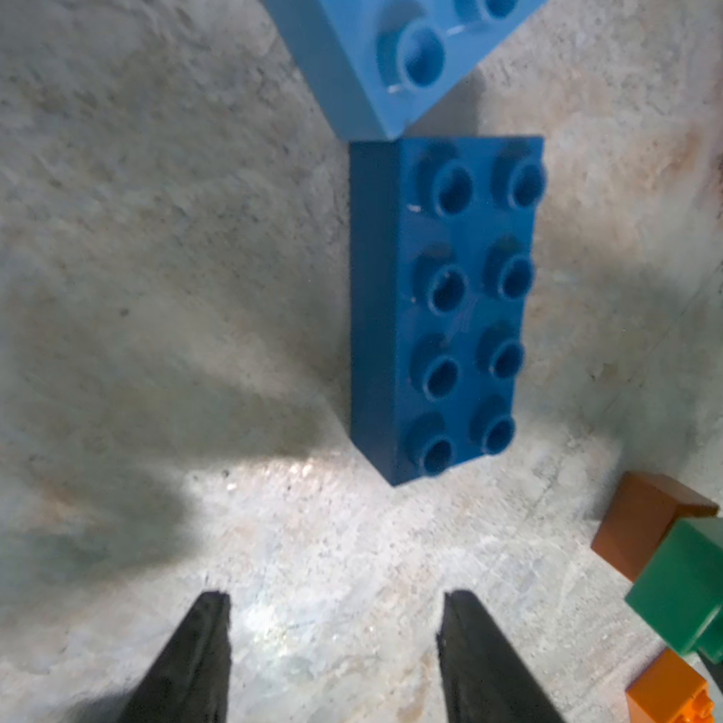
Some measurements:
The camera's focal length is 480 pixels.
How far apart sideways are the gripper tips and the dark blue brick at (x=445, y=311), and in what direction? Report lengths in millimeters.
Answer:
Right 20mm
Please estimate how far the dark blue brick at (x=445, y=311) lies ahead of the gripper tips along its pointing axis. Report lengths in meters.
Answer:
0.017m
